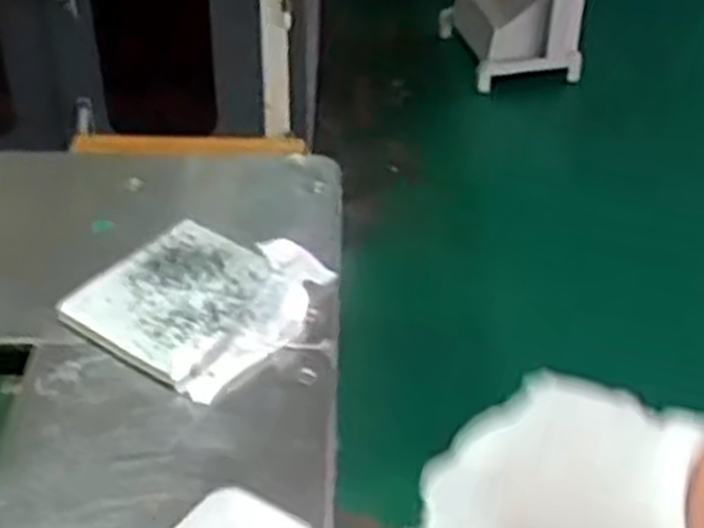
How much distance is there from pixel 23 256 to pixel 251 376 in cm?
29.9

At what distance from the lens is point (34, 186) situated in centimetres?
97.2

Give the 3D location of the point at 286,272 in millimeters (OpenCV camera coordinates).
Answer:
(-54, 7, 838)

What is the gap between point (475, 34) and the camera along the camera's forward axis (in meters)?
2.803

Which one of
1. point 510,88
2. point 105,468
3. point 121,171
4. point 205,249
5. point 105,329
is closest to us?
point 105,468

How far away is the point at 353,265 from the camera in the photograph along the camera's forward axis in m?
2.008

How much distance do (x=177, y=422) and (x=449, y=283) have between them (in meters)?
1.487

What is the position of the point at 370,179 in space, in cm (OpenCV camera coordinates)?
(3.7, -18.0, 221.6)

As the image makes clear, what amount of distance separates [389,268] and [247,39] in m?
0.531

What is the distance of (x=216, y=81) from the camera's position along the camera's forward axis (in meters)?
2.069

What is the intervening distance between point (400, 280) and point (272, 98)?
45.7 centimetres

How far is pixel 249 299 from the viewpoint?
811 millimetres

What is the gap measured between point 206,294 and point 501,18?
2024mm

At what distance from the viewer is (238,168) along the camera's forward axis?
99.5 cm

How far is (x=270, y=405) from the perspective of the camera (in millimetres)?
749

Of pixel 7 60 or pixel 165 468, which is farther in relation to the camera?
pixel 7 60

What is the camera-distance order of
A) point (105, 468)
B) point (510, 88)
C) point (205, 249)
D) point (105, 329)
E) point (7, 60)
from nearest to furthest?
point (105, 468), point (105, 329), point (205, 249), point (7, 60), point (510, 88)

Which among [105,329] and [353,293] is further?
[353,293]

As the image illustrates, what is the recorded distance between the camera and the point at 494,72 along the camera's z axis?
2.714 meters

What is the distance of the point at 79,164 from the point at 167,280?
0.227m

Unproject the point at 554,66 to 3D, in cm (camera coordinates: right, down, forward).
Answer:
(53.4, -52.2, 276.6)

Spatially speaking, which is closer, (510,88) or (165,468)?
(165,468)

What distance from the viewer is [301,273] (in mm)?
844
